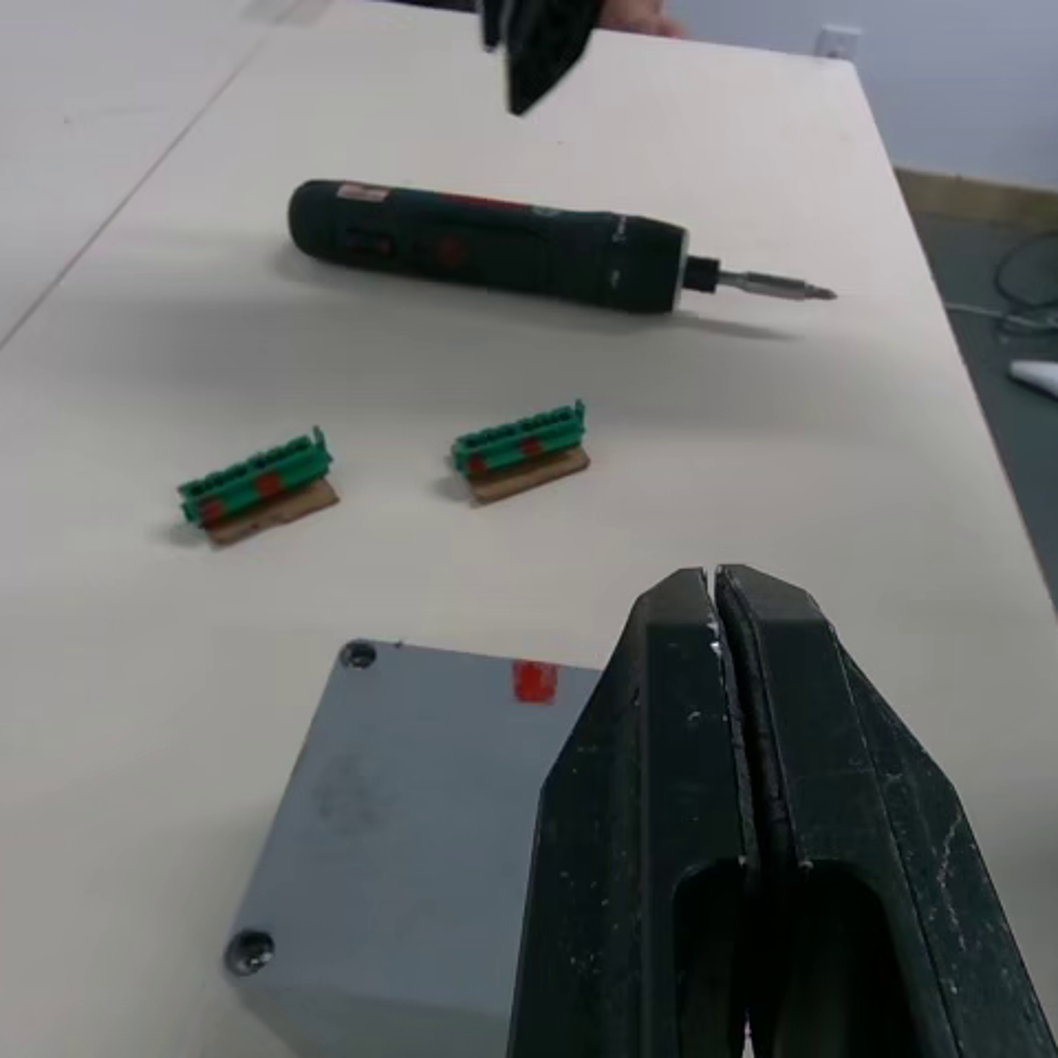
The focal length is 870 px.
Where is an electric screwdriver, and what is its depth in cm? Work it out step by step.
Pixel: (596, 258)
Endpoints: (289, 208), (835, 296)
Apparent span = √((835 - 289)² + (296 - 208)²) = 553 px
Actual span ≈ 21.9 cm
Distance = focal length · actual span / apparent span = 870 · 21.9 / 553 = 34.5 cm
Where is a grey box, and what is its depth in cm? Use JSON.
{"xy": [375, 935], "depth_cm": 13.6}
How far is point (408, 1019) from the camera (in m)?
0.13
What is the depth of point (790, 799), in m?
0.06
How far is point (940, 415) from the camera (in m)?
0.33
